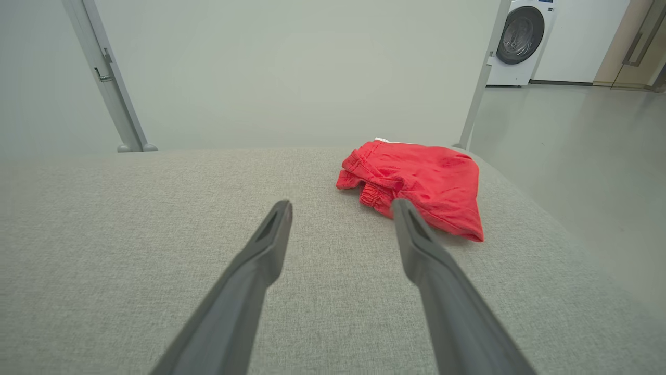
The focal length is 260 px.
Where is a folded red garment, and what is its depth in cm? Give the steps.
Location: (426, 179)
Endpoints: (343, 162), (476, 198)
Apparent size = sqrt((476 - 343)**2 + (198 - 162)**2) = 138 px
True size ~ 14.4 cm
Depth = focal length * true size / apparent size = 260 * 14.4 / 138 = 27.1 cm
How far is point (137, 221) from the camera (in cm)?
26.0
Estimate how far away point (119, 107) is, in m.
0.622
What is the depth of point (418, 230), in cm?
8.7
